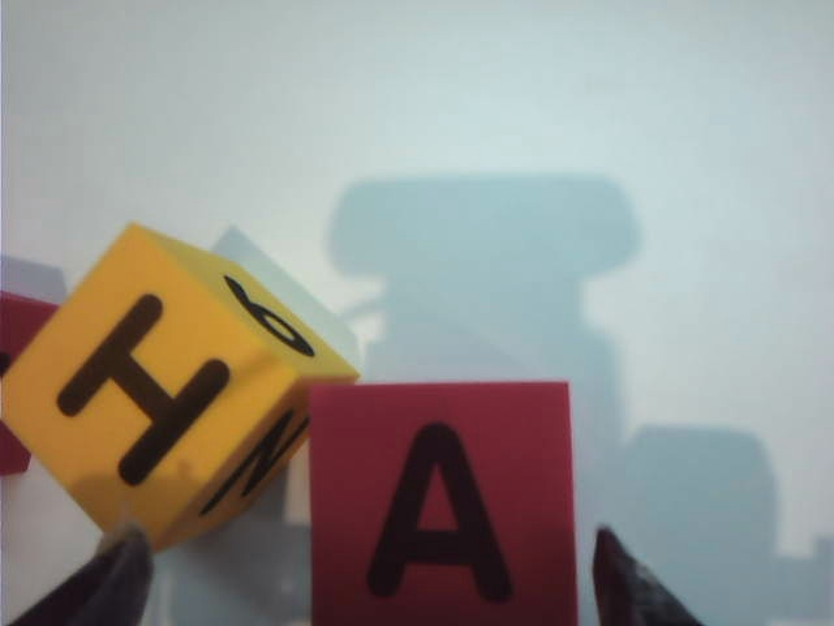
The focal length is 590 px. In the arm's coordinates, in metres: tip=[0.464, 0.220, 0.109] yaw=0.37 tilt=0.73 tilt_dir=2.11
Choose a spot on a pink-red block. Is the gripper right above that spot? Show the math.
Pink-red block: pixel (13, 462)
Going straight down, the gripper lands at: (386, 526)
Offset right in the image ~ -0.123 m
Offset up in the image ~ 0.003 m
Image right, in the arm's axes = (cos(yaw), sin(yaw)) = (cos(0.37), sin(0.37)) = (0.932, 0.362)
Image up, in the arm's axes = (-sin(yaw), cos(yaw)) = (-0.362, 0.932)
Move = offset right * image right + offset up * image up = -0.123 * (0.932, 0.362) + 0.003 * (-0.362, 0.932) = (-0.116, -0.042) m
Target = tip + move = (0.464, 0.220) + (-0.116, -0.042) = (0.348, 0.178) m
Length of the move = sqrt((-0.116)**2 + (-0.042)**2) = 0.123 m
Lined up (within 0.02 m)? 0.123 >= 0.02, so no
